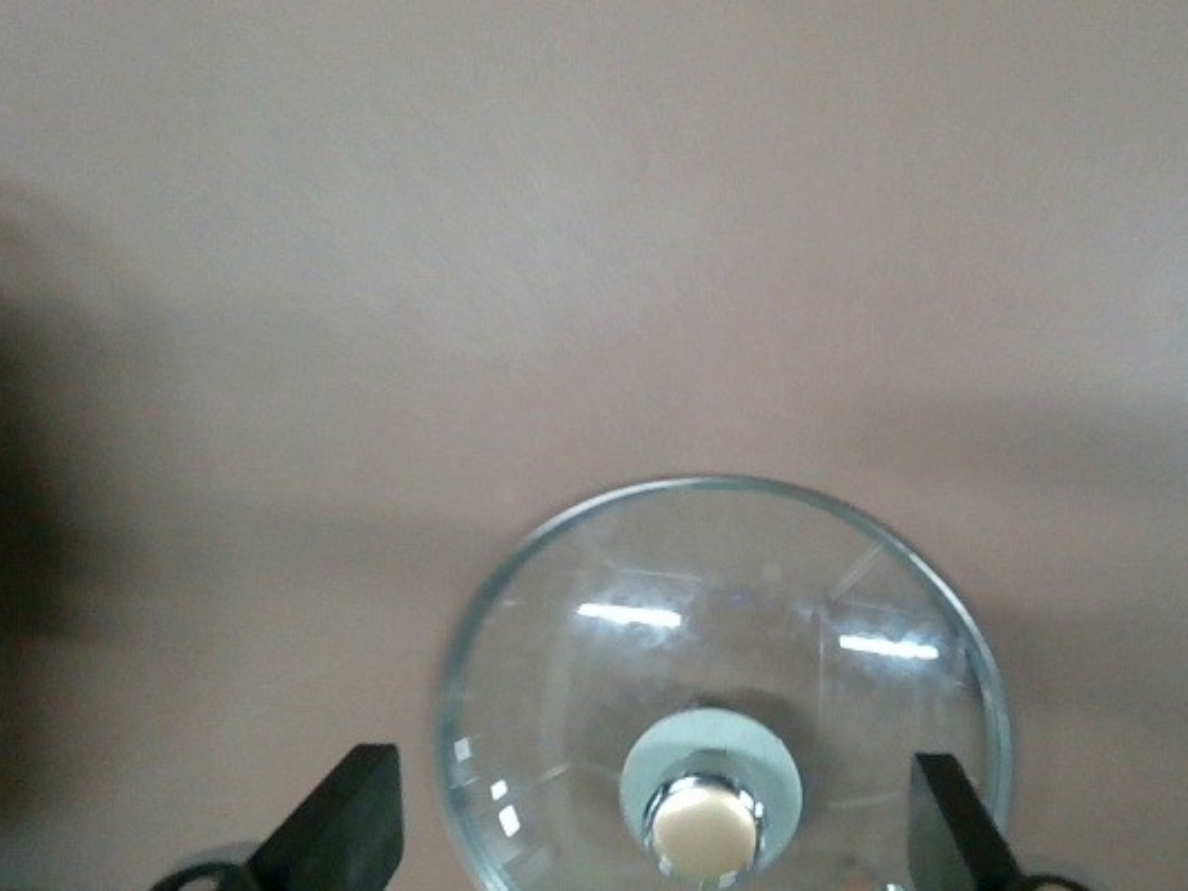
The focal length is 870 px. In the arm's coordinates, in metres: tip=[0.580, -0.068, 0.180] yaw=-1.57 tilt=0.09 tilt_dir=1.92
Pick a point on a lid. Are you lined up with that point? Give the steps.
Lid: at (727, 598)
Spot straight below the gripper: (725, 572)
Offset right in the picture ~ 0.001 m
Offset up in the picture ~ -0.011 m
Picture right, in the arm's axes = (cos(yaw), sin(yaw)) = (cos(-1.57), sin(-1.57)) = (0.001, -1.000)
Picture up, in the arm's axes = (-sin(yaw), cos(yaw)) = (1.000, 0.001)
Move = offset right * picture right + offset up * picture up = 0.001 * (0.001, -1.000) + (-0.011) * (1.000, 0.001) = (-0.011, -0.001) m
New position = tip + move = (0.580, -0.068) + (-0.011, -0.001) = (0.569, -0.069) m
Length of the move = sqrt((-0.011)**2 + (-0.001)**2) = 0.011 m
Lined up (within 0.02 m)? 0.011 < 0.02, so yes
